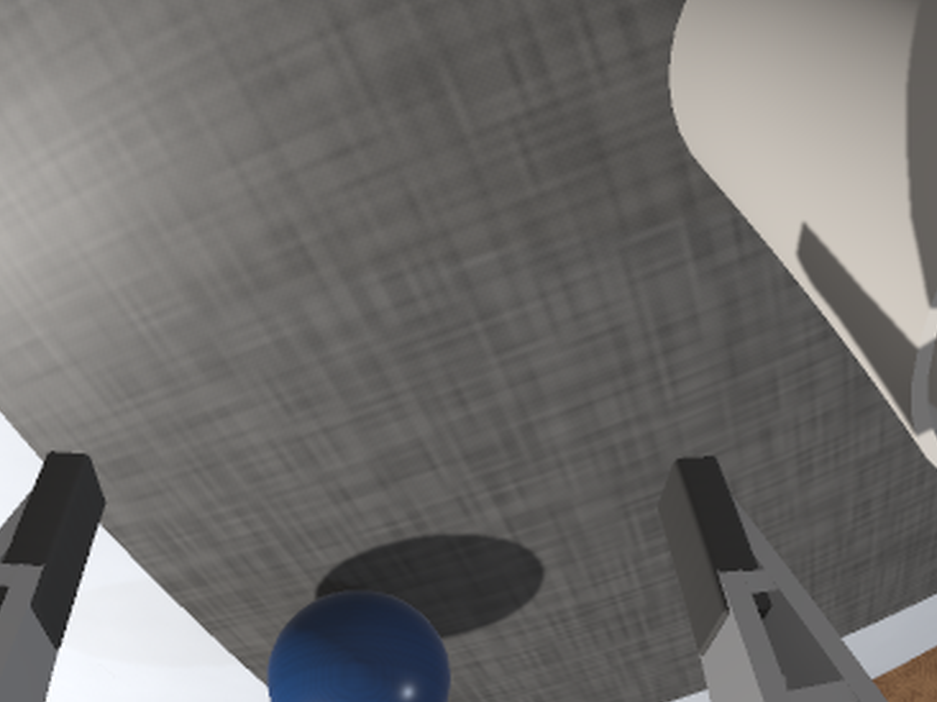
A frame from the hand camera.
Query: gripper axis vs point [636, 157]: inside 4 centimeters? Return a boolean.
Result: False
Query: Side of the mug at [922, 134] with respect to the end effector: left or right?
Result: Right.
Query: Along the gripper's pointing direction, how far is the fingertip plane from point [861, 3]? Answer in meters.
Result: 0.048 meters.
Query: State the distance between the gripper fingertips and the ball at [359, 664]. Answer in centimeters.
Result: 16.0 centimeters.
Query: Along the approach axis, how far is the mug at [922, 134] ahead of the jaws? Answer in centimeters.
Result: 1.5 centimeters.
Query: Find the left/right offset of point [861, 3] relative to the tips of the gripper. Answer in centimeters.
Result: Right by 8.3 centimeters.
